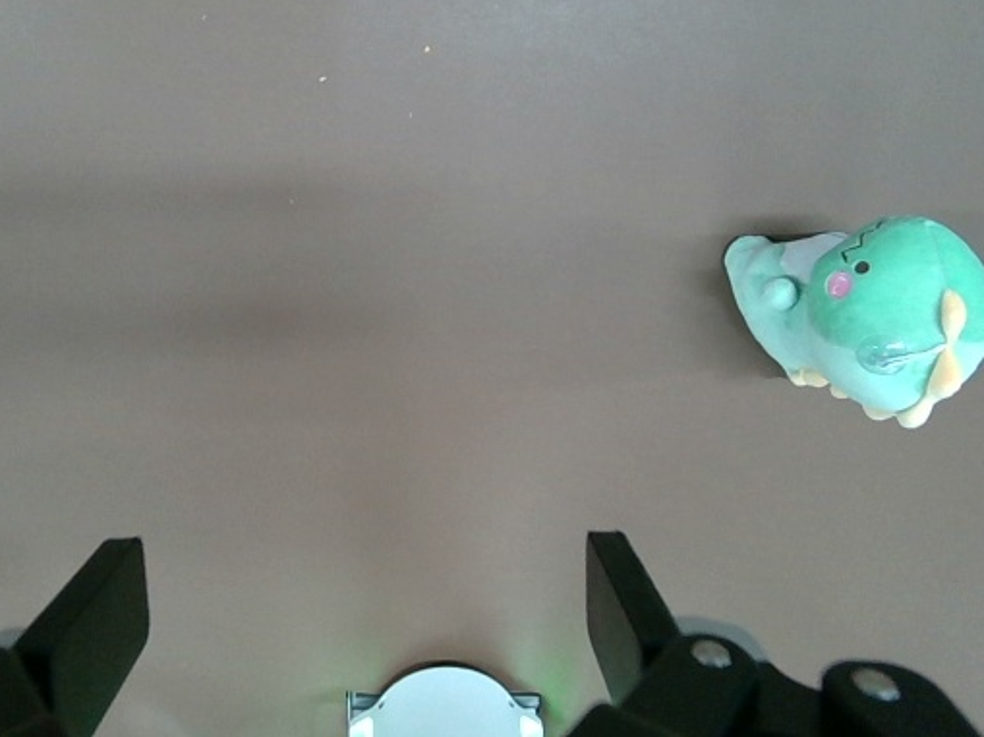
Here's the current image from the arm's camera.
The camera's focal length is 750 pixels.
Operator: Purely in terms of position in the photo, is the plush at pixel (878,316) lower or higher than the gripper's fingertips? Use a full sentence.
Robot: In the photo, the plush at pixel (878,316) appears higher than the gripper's fingertips.
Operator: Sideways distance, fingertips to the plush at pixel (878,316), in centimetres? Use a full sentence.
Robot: Taken left-right from the claw, the plush at pixel (878,316) is located 29.2 cm right.
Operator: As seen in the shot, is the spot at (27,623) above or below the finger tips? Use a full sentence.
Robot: In the shot, the spot at (27,623) is below the finger tips.
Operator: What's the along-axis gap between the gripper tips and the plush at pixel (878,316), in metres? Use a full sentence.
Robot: Only counting the approach direction, the plush at pixel (878,316) is forward of the fingertip plane by 0.283 m.
